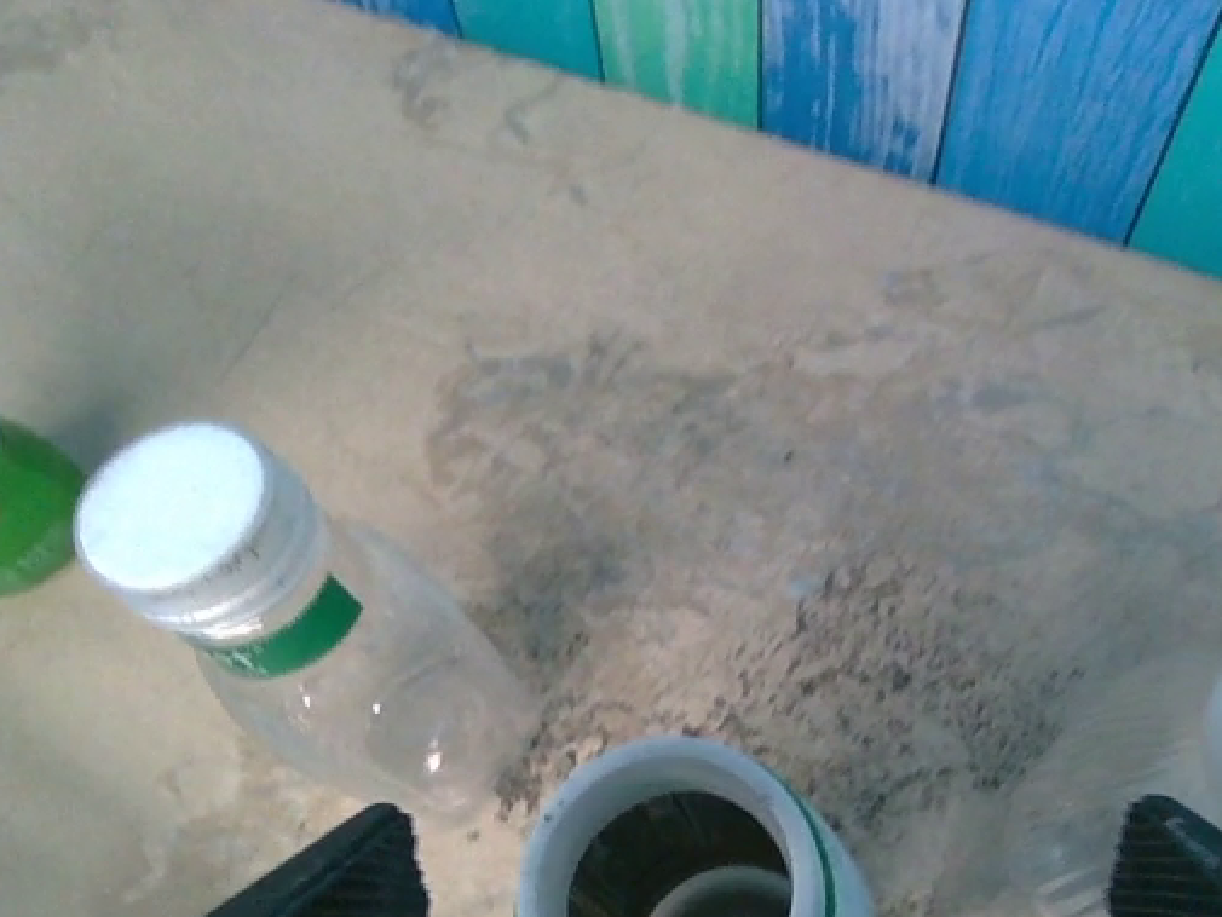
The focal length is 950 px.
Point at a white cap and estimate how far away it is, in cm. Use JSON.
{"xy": [197, 521], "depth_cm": 18.1}
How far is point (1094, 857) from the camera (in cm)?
16.8
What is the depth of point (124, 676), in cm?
34.0
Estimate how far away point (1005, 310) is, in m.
0.405
